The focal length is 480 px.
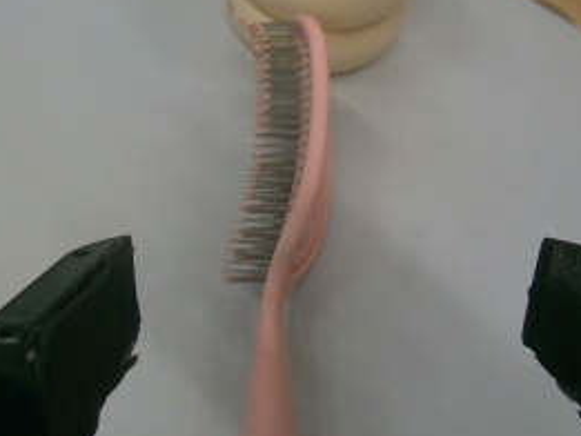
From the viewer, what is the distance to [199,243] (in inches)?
8.94

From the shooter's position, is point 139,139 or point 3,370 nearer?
point 3,370

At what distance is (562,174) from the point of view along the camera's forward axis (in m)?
0.267

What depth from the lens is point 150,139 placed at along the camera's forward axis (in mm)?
249

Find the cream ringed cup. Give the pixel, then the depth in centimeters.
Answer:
(328, 5), 23.0 centimeters

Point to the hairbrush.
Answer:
(283, 228)

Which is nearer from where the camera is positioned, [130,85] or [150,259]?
[150,259]

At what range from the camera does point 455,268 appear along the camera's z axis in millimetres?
236

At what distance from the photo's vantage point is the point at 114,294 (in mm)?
84

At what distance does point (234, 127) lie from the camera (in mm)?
257

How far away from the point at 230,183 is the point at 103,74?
0.314ft

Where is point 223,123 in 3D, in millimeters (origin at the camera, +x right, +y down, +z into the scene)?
(-35, -50, 257)

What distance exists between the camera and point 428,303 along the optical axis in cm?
22.7

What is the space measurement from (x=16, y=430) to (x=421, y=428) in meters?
0.178

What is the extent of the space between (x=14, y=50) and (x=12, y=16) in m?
0.025

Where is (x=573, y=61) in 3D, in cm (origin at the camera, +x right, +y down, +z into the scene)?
(17.5, -9.7, 30.5)

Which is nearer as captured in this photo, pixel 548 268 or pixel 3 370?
pixel 3 370

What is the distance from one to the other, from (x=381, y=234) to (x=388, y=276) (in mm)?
22

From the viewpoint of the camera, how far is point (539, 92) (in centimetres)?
29.1
